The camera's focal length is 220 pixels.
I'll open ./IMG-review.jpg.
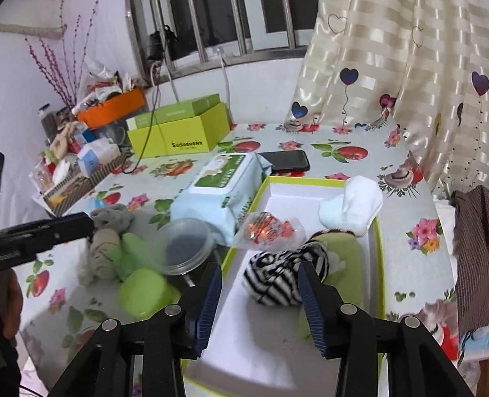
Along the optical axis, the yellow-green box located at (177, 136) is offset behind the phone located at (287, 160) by 12 cm.
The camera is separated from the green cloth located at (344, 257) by 18 cm.
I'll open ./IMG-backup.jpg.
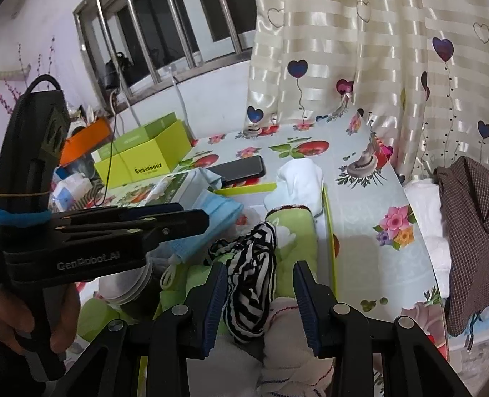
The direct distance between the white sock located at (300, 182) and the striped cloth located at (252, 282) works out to 13 cm.
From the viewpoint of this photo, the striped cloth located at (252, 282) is 15 cm away.
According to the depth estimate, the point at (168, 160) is 52 cm from the camera.
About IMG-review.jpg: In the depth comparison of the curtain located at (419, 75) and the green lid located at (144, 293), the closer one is the green lid.
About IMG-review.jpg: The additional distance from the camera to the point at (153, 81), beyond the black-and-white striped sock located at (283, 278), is 48 cm.
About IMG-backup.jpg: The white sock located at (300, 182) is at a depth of 23 cm.
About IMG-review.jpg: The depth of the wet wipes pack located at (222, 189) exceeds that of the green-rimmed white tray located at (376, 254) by 7 cm.
